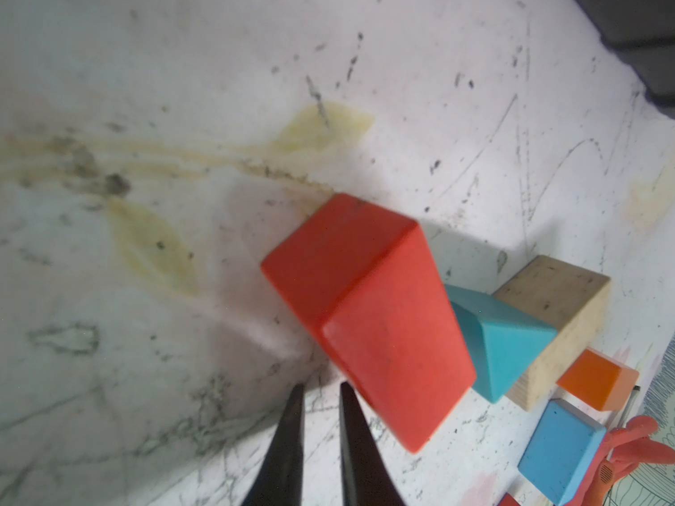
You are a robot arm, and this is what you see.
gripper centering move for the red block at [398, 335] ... right by 0.016 meters, then up by 0.041 meters
